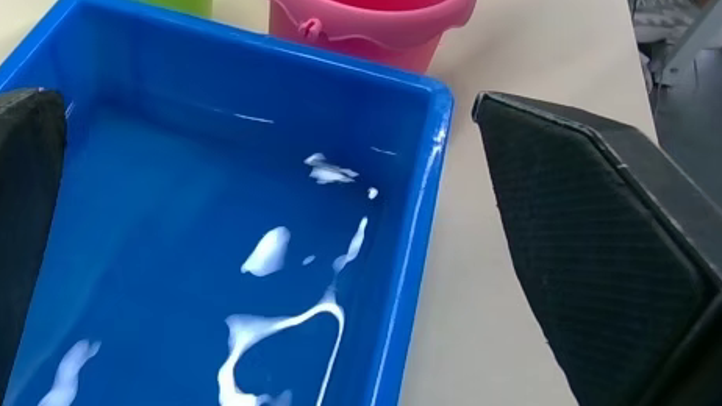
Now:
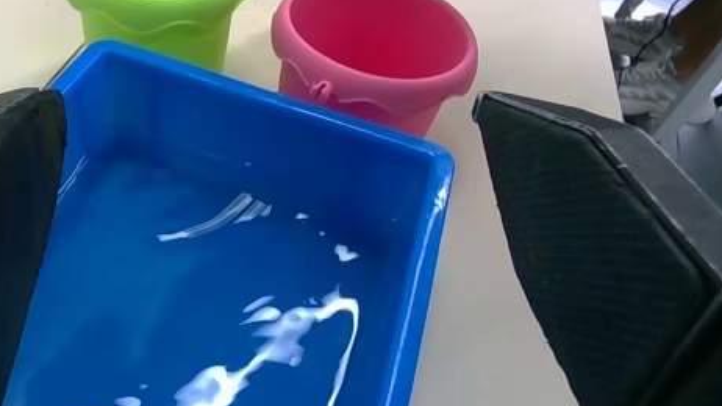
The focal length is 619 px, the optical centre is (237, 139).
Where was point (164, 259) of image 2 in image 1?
[156, 215]
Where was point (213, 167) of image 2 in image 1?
[201, 117]
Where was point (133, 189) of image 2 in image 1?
[121, 144]
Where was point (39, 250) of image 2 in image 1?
on the gripper
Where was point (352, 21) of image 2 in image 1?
out of view
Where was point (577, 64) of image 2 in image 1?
out of view
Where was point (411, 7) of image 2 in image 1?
out of view
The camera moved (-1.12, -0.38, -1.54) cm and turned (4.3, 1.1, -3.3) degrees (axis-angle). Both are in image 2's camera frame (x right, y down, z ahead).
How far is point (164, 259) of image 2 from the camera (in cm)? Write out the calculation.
In image 1: (156, 215)
Lens distortion: small
With the camera's turn undone = (156, 215) rotated by (-4.3, -1.1, 3.3) degrees = (137, 258)
Disparity in x = 137 − 164 = -27 px
Pixels from centre = 137 − 237 = -100 px
Depth = (focal length × move right − pixels from centre × move ahead) ÷ disparity = (619 × (-1.12) − (-100) × (-1.54)) ÷ (-27) = (-693.28 − 154) ÷ (-27) = -847.28 ÷ (-27) = 31.4 cm
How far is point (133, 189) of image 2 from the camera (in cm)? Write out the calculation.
In image 1: (121, 144)
Lens distortion: small
With the camera's turn undone = (121, 144) rotated by (-4.3, -1.1, 3.3) degrees = (107, 184)
Disparity in x = 107 − 133 = -26 px
Pixels from centre = 107 − 237 = -130 px
Depth = (focal length × move right − pixels from centre × move ahead) ÷ disparity = (619 × (-1.12) − (-130) × (-1.54)) ÷ (-26) = (-693.28 − 200.2) ÷ (-26) = -893.48 ÷ (-26) = 34.4 cm
